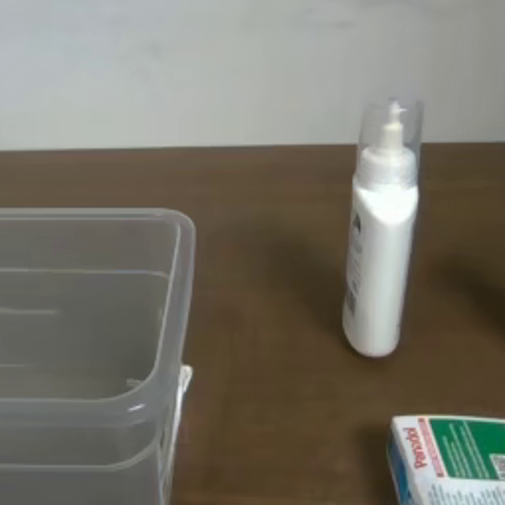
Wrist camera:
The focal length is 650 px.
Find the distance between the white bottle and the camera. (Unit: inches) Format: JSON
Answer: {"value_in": 12.1}
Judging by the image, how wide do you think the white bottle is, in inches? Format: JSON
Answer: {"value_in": 1.1}
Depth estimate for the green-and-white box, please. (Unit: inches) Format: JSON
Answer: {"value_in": 10.1}
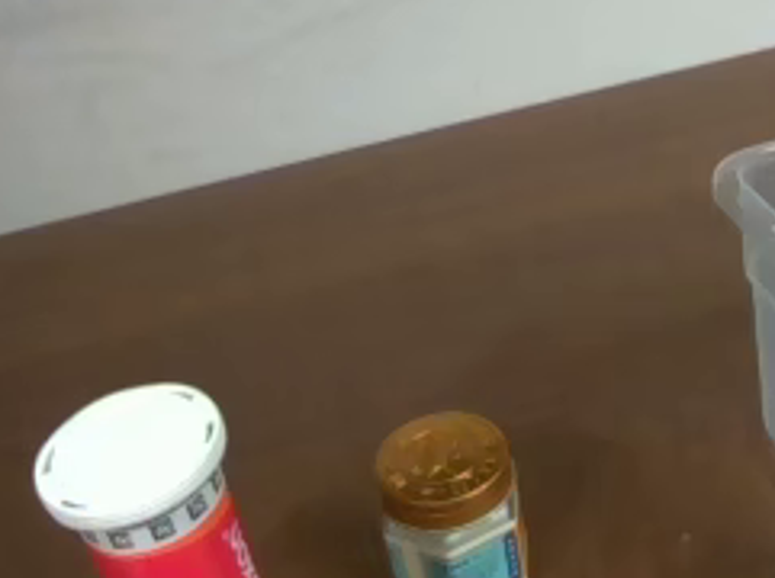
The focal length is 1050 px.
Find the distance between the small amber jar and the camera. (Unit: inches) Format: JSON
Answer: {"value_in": 11.6}
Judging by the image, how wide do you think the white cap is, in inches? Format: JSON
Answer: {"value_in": 1.3}
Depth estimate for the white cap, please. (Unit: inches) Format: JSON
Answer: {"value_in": 7.0}
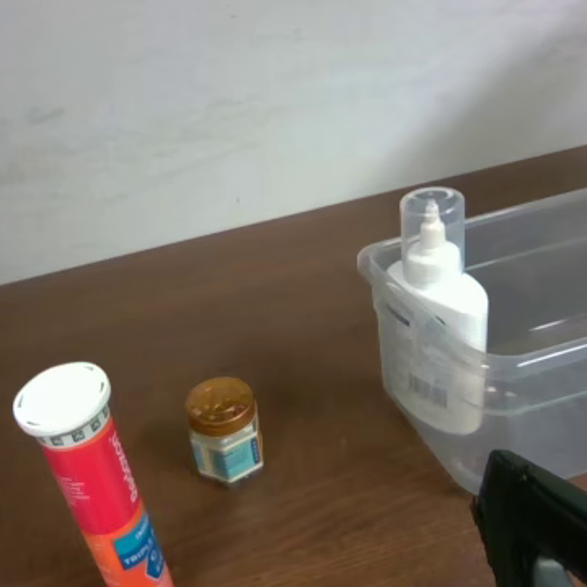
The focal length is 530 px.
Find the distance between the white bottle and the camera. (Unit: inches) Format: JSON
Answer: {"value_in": 10.5}
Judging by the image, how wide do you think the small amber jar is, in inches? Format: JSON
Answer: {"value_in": 1.5}
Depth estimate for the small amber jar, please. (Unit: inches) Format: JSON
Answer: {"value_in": 11.6}
